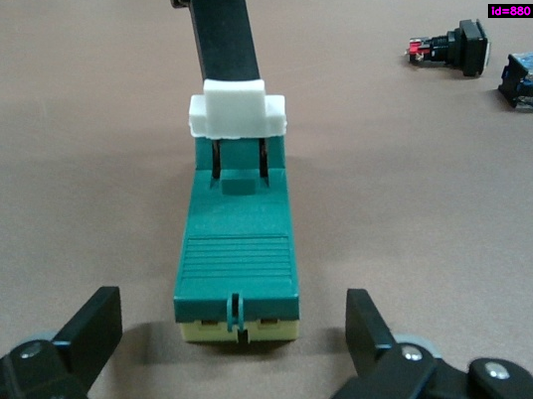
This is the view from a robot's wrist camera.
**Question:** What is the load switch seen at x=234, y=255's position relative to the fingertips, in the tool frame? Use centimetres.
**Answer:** right: 0.2 cm, up: 3.1 cm, back: 1.9 cm

